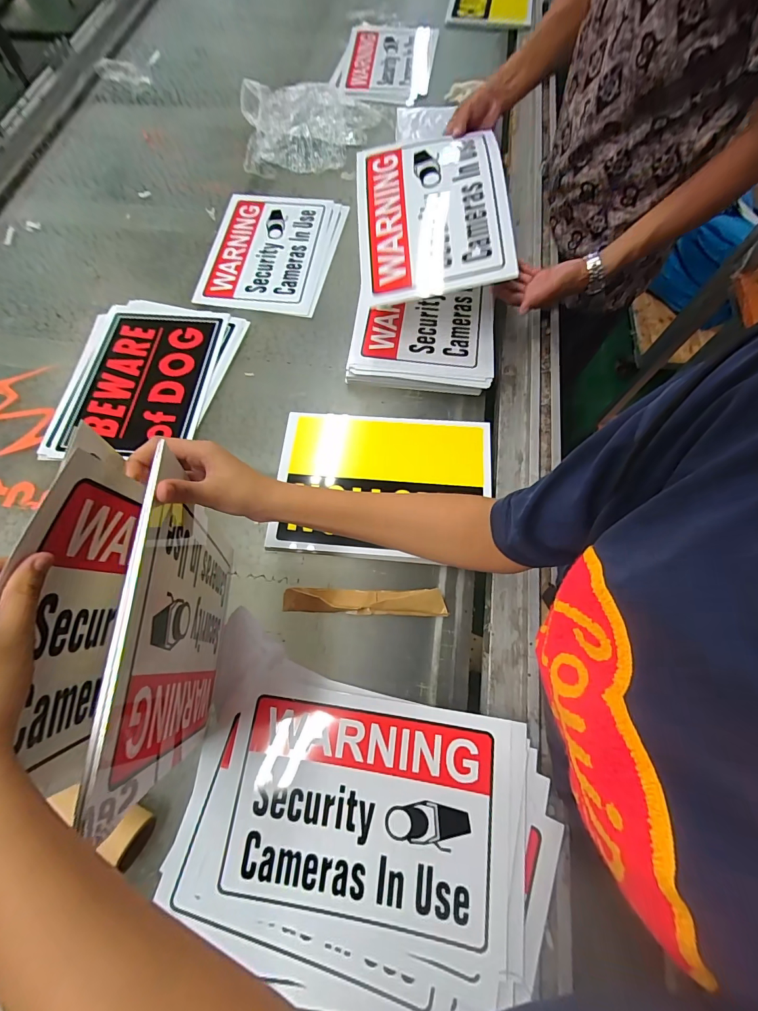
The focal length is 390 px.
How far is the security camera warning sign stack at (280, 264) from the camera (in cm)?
88.1
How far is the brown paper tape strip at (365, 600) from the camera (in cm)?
58.9
